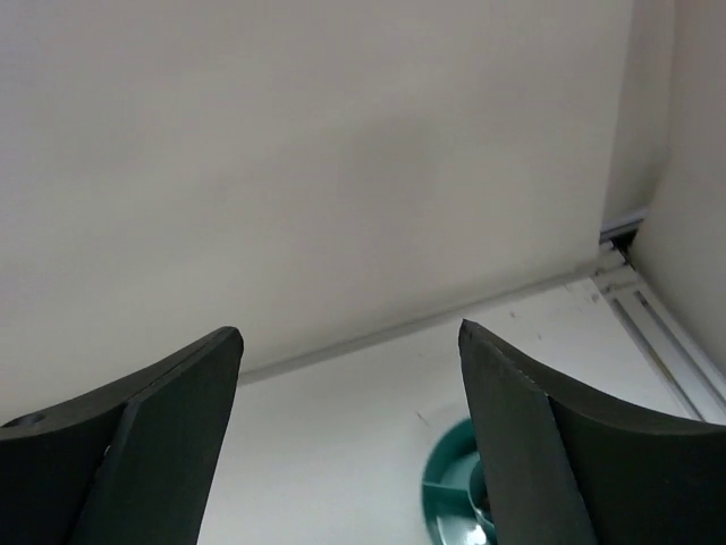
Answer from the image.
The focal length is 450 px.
### Estimate how far from the lens the spot at pixel (680,212) is. (Unit: centimeters)
about 50.2 centimeters

### Depth of the spot at pixel (653,361) from the viewer, in centimeters?
about 50.3 centimeters

### the depth at the spot at pixel (416,235), in centimeters?
about 50.7 centimeters

